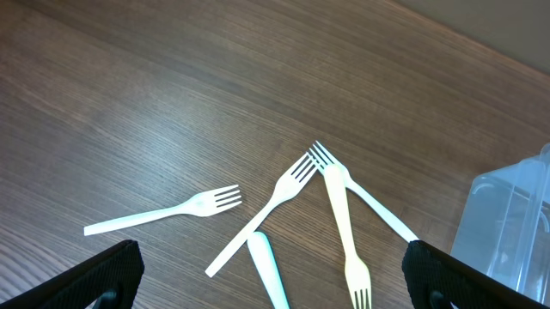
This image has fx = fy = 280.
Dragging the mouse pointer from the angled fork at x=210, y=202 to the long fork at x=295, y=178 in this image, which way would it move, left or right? right
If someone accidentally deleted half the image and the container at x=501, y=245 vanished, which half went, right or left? right
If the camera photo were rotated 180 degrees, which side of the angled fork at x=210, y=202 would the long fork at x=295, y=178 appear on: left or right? left
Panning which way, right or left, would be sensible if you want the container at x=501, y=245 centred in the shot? right
